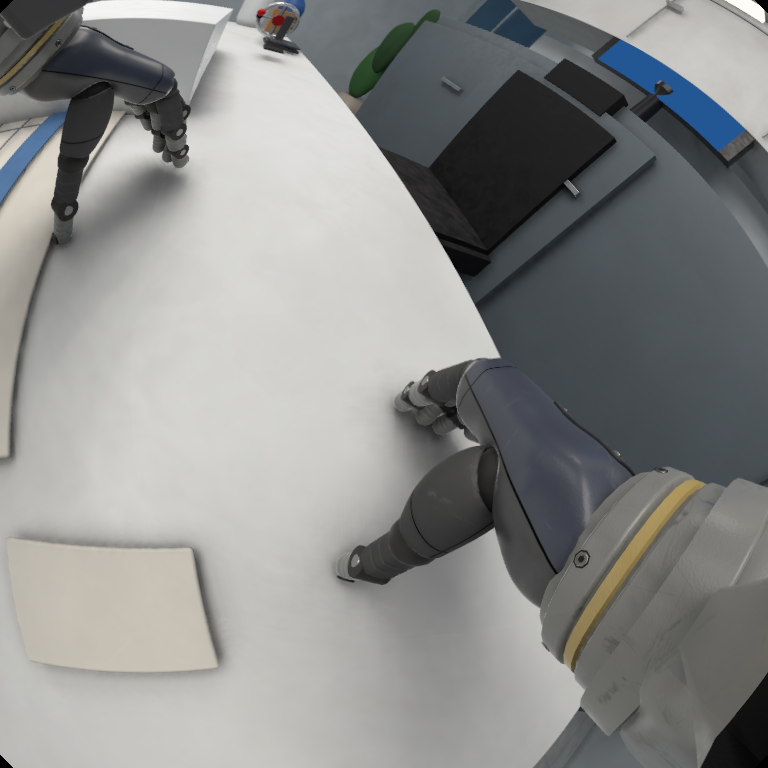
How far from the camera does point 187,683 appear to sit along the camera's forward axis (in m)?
0.083

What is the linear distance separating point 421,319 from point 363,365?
0.296 feet

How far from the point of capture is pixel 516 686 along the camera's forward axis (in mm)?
163

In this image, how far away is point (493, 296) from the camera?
108.3cm

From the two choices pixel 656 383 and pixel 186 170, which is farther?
pixel 656 383

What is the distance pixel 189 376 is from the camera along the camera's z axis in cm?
15.6

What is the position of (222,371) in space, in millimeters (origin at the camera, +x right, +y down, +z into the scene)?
(-92, -7, 168)

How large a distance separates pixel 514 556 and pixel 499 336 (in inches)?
43.31

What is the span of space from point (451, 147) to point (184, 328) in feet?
4.396

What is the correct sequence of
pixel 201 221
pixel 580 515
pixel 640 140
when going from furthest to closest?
1. pixel 640 140
2. pixel 201 221
3. pixel 580 515

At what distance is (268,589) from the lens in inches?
5.12

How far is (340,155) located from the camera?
14.66 inches

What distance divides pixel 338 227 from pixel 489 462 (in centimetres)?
27.3

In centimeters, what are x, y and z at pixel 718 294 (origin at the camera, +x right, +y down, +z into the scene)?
(86.4, -23.1, 48.3)

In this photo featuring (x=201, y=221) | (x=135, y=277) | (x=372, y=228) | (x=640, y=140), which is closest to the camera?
(x=135, y=277)

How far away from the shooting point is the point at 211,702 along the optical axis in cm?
8.3

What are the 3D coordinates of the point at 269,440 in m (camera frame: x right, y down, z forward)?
(-0.063, 0.031, 0.167)

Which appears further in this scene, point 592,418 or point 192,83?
point 592,418

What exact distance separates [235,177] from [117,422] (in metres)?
0.250

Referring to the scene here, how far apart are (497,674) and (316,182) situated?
0.496 meters

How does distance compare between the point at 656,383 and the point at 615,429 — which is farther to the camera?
the point at 615,429

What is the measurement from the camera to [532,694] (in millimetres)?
165

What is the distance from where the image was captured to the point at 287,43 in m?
0.650
